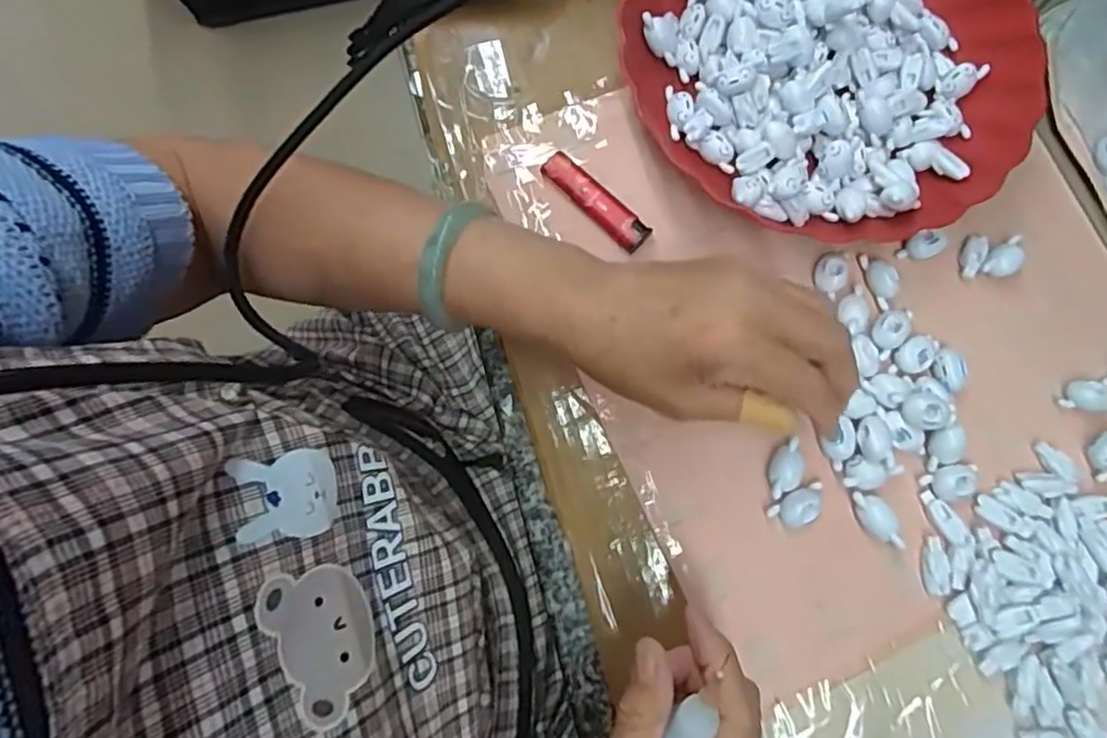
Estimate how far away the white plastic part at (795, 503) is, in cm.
33.8
